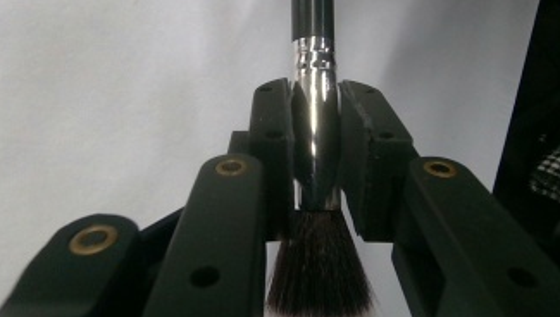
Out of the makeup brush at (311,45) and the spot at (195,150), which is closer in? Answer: The makeup brush at (311,45) is closer to the camera.
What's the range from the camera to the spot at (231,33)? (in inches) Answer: It's about 6.5 in away.
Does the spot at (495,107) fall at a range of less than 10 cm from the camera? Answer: No
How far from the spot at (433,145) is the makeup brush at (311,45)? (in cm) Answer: That's roughly 9.4 cm.
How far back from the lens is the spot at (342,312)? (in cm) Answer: The camera is 9.1 cm from the spot at (342,312).
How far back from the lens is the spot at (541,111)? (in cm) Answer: About 20.8 cm.
